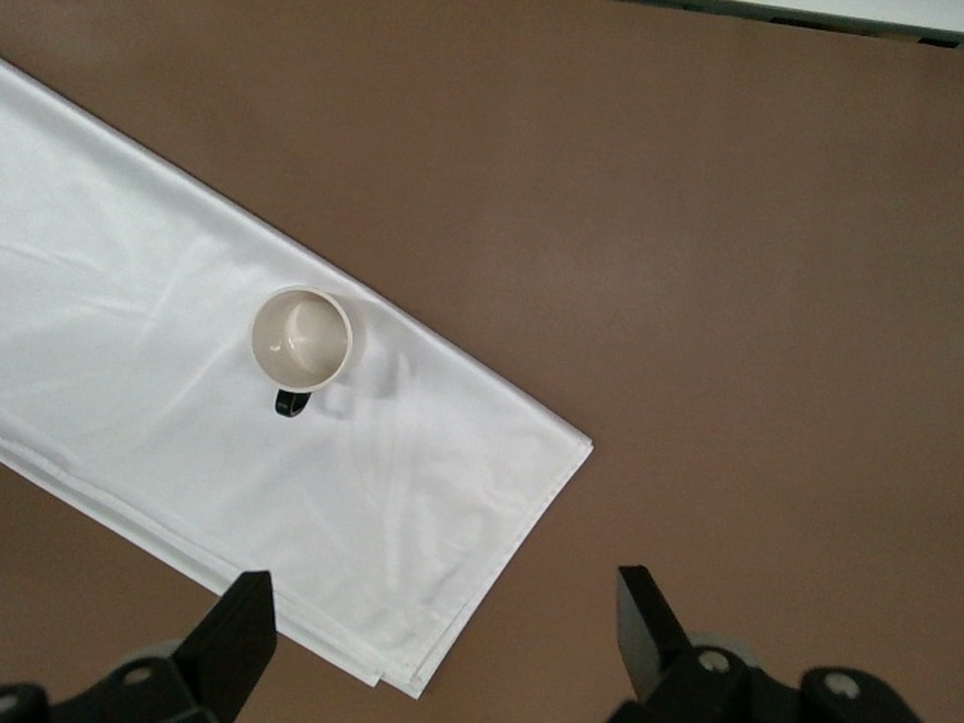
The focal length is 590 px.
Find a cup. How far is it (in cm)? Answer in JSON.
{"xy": [303, 327], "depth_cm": 60.0}
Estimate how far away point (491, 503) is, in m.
0.612
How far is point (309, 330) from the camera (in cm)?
60.0
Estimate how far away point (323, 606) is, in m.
0.621
